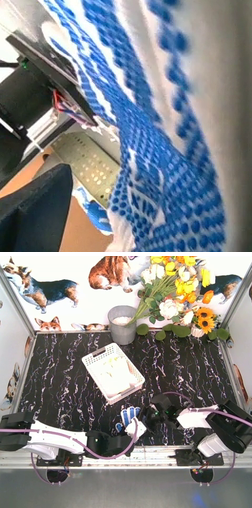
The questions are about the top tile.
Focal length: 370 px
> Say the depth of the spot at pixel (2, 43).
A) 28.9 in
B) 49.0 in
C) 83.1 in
A
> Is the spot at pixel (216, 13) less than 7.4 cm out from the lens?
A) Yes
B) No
A
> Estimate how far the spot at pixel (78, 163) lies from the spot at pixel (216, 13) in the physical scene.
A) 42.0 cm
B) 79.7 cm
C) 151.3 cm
B
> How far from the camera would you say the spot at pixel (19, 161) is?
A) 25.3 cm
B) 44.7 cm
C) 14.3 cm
B
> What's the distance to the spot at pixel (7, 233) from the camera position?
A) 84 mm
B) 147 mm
A
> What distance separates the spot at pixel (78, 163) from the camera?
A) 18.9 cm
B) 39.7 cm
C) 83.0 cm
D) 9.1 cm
C
